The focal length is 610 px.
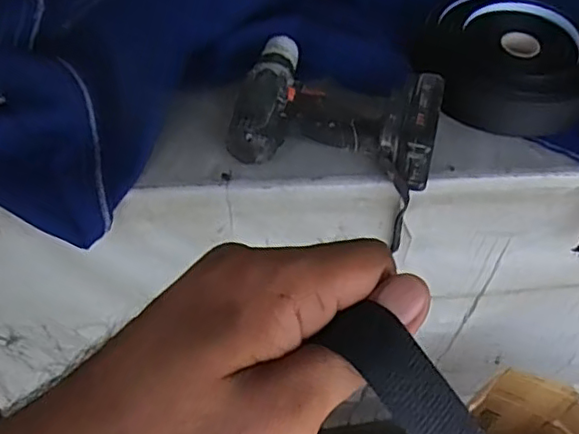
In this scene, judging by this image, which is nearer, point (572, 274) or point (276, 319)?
point (276, 319)

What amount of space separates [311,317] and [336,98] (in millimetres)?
492

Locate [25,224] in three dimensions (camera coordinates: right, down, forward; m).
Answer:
(-0.263, 0.008, 0.636)

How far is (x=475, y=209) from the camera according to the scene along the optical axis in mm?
690

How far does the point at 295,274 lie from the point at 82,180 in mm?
476

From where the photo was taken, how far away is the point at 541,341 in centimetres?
102.5

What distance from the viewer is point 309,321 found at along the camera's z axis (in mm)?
194

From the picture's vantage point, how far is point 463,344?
3.200 feet

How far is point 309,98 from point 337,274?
1.571ft

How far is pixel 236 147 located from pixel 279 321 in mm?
452

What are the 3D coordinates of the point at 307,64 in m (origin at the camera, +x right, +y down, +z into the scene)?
(0.022, -0.176, 0.723)

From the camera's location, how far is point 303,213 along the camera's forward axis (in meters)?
0.668

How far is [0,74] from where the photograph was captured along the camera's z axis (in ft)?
2.064

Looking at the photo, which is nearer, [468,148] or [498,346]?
[468,148]

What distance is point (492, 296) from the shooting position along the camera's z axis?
2.798 feet

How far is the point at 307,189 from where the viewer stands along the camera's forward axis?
25.30 inches

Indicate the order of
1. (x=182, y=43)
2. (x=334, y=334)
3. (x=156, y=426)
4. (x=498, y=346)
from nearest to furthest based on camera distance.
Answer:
(x=156, y=426) < (x=334, y=334) < (x=182, y=43) < (x=498, y=346)

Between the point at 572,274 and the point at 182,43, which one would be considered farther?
the point at 572,274

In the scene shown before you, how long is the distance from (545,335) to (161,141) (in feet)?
2.373

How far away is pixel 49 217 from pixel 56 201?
17mm

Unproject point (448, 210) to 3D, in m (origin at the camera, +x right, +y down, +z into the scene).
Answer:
(0.179, -0.007, 0.682)

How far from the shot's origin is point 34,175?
2.025 ft

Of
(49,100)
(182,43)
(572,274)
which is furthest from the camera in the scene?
(572,274)
